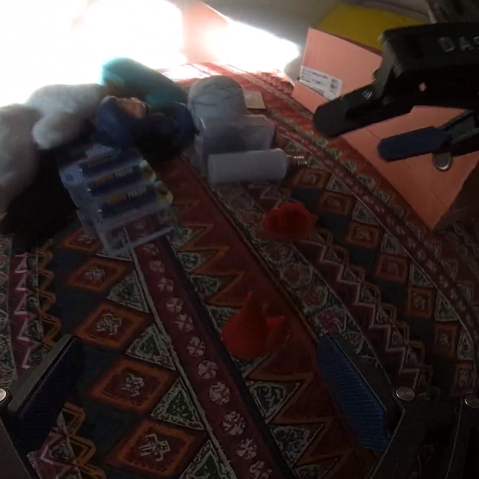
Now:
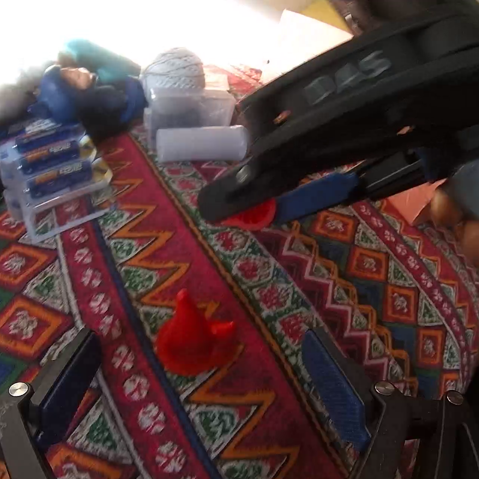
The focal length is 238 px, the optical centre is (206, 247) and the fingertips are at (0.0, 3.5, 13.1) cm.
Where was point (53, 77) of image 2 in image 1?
[111, 108]
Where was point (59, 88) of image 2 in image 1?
[118, 118]
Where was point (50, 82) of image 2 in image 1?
[108, 112]
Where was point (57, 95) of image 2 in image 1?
[116, 125]
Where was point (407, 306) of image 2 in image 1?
[425, 304]
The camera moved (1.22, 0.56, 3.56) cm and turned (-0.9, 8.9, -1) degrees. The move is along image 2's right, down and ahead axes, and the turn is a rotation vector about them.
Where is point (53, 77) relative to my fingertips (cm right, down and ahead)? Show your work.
Match in image 1: (111, 108)
Lens distortion: too large to triangulate
Estimated depth ≈ 13.1 cm
Right of the camera ≈ -13.0 cm
Down from the camera ≈ -14.5 cm
From the fingertips = (right, down, depth) − fingertips = (-13.0, -14.5, 13.1) − (0.0, 3.5, 13.1) = (-13.0, -18.0, 0.0) cm
Between the fingers? no
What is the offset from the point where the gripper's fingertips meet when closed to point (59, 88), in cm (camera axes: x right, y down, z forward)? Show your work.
Match in image 1: (118, 118)
Lens distortion: too large to triangulate
Estimated depth ≈ 13.4 cm
Right of the camera ≈ -12.0 cm
Down from the camera ≈ -13.1 cm
From the fingertips = (right, down, depth) − fingertips = (-12.0, -13.1, 13.4) − (0.0, 3.5, 13.1) = (-12.0, -16.6, 0.3) cm
Between the fingers? no
